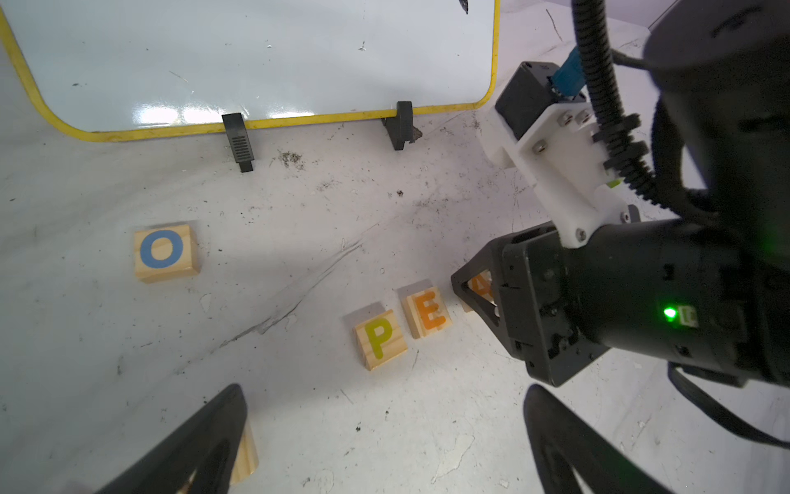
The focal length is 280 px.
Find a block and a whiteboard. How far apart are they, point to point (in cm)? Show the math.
Block: at (166, 248), depth ~ 17.6 cm
Whiteboard: at (141, 69), depth ~ 17.9 cm
Offset in the image plane ~ 11.0 cm
Depth offset = 17.9 - 17.6 = 0.3 cm
Total distance = sqrt(offset in the image plane**2 + depth offset**2) = sqrt(11.0**2 + 0.3**2) = 11.0 cm
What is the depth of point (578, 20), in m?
0.103
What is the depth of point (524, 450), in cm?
20.8
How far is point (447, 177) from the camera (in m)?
0.280
